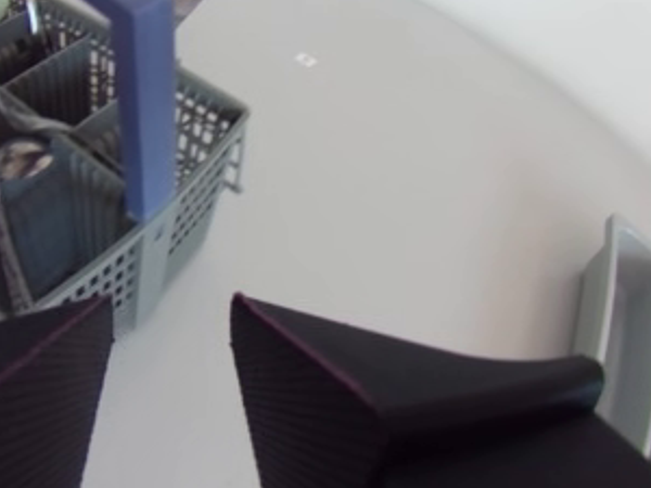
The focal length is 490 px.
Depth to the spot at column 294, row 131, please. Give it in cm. Around 40.2 cm
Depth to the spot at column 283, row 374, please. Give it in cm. Around 7.6 cm
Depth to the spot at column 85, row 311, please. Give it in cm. Around 8.0 cm
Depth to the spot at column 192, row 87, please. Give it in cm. Around 22.9 cm
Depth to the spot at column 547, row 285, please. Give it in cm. Around 41.0 cm
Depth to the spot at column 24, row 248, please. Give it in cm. Around 20.6 cm
